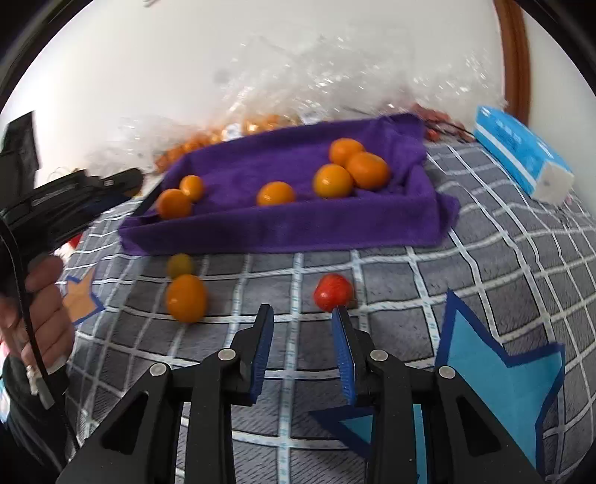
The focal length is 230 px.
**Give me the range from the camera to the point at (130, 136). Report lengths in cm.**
30.1 cm

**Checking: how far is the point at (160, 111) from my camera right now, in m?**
0.434 m

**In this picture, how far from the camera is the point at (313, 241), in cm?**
17.1 cm

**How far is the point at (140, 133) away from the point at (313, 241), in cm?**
39.9 cm

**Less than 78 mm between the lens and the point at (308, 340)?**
no

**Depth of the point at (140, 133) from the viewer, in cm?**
30.4 cm

